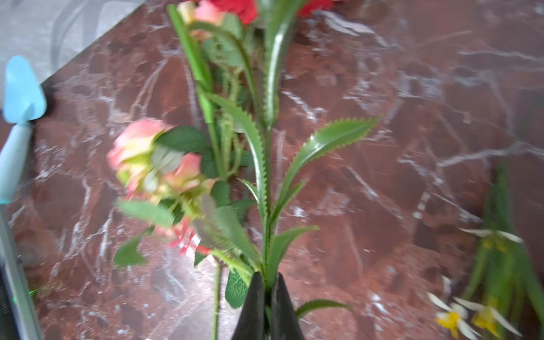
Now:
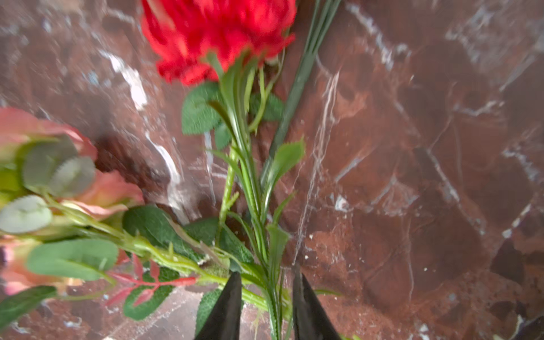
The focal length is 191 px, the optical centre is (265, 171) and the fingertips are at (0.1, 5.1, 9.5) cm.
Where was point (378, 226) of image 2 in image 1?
[327, 223]
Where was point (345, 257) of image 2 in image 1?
[308, 249]
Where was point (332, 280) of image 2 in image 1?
[302, 269]
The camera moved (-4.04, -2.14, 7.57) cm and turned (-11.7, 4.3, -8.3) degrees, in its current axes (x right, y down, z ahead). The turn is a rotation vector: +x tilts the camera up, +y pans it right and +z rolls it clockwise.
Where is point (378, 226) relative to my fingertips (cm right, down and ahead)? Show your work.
In image 1: (327, 223)
Lens distortion: small
Corrected for the turn = (327, 223) rotated by (11.7, -4.3, 8.3) degrees = (305, 189)
Disparity in x = 305 - 378 = -73 px
Pixels from centre = 305 - 265 = 40 px
Depth = (focal length · move right - pixels from centre · move ahead) / disparity = (191 · (-4.04) - 40 · 7.57) / (-73) = (-771.64 - 302.8) / (-73) = -1074.44 / (-73) = 14.7 cm
Right of the camera ≈ 8.6 cm
Down from the camera ≈ 4.0 cm
Offset = (right, down, depth) - fingertips = (8.6, 4.0, 14.7) - (0.1, 5.1, 9.5) = (8.5, -1.1, 5.2) cm
If I closed now, would that point be between the fingertips? no
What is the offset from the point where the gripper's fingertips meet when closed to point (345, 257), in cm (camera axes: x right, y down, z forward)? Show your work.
In image 1: (308, 249)
Lens distortion: small
Corrected for the turn = (308, 249) rotated by (11.7, -4.3, 8.3) degrees = (283, 210)
Disparity in x = 283 - 345 = -62 px
Pixels from centre = 283 - 265 = 18 px
Depth = (focal length · move right - pixels from centre · move ahead) / disparity = (191 · (-4.04) - 18 · 7.57) / (-62) = (-771.64 - 136.26) / (-62) = -907.9 / (-62) = 14.6 cm
Right of the camera ≈ 6.1 cm
Down from the camera ≈ 6.1 cm
Offset = (right, down, depth) - fingertips = (6.1, 6.1, 14.6) - (0.1, 5.1, 9.5) = (6.0, 1.0, 5.1) cm
If I closed now, would that point be between the fingertips? no
